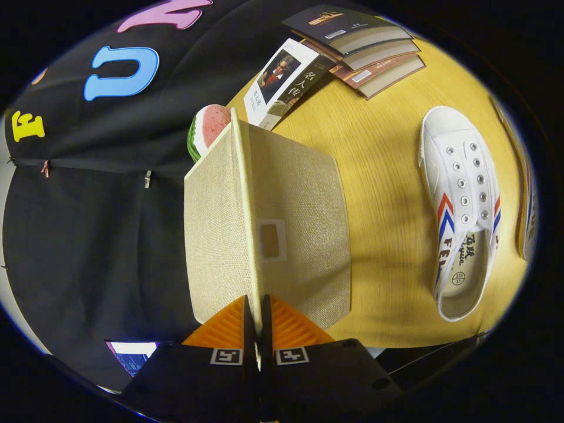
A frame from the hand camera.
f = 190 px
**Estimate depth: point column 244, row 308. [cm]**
11.9 cm

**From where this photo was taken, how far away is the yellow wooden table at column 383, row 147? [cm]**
24.1 cm

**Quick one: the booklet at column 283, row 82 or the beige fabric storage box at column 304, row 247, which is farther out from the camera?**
the booklet

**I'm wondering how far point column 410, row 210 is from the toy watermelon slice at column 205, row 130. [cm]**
52.8 cm

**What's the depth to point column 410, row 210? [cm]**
21.5 cm

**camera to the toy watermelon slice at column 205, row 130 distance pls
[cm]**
47.1 cm

